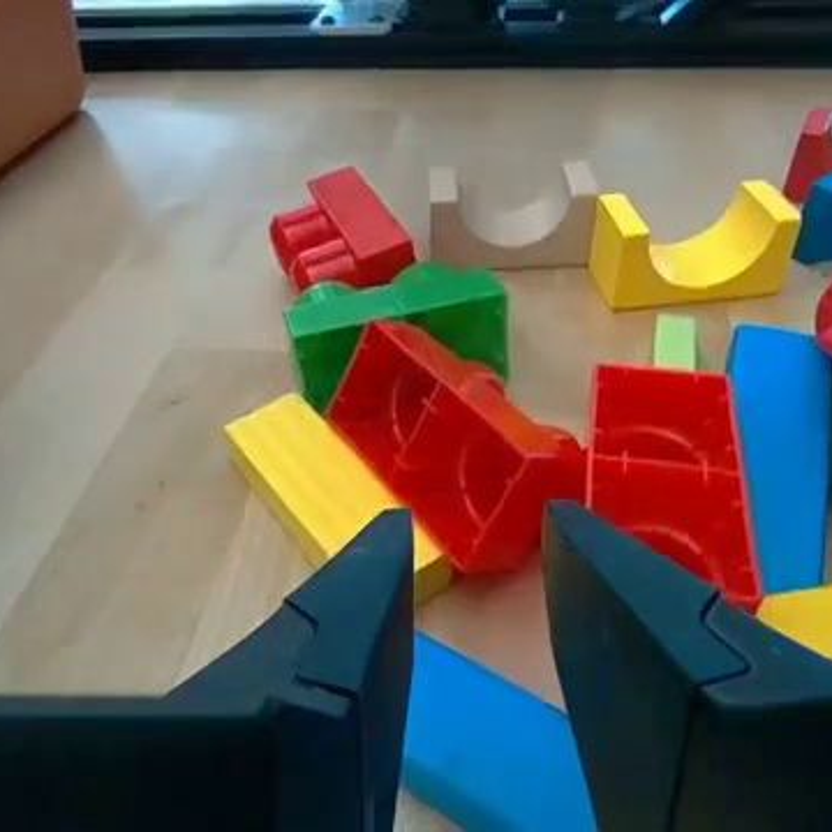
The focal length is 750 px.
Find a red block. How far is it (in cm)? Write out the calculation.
Position in the image: (338, 239)
Edges: (290, 277), (383, 205)
Size in pixels = sqrt((383 - 290)^2 + (277 - 205)^2) = 118 px
Actual size ≈ 4.0 cm
Depth = focal length * actual size / size in pixels = 750 * 4.0 / 118 = 25.4 cm
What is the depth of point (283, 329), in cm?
26.3
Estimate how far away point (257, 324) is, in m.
0.265
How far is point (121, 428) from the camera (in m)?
0.229
